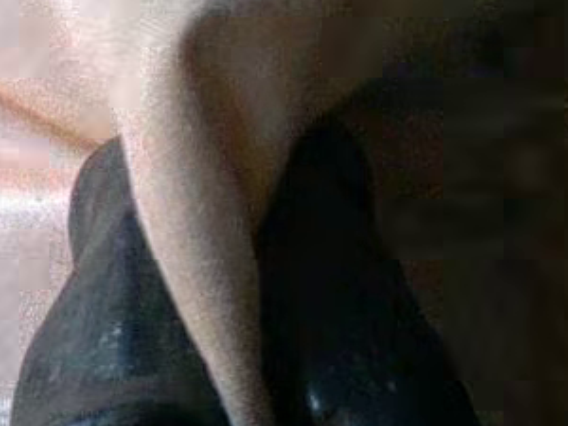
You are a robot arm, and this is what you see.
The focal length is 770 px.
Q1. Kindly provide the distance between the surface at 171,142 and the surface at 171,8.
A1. 12 mm

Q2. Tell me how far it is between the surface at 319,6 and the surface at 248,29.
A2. 9 mm

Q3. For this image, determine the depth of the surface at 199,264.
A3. 56 mm

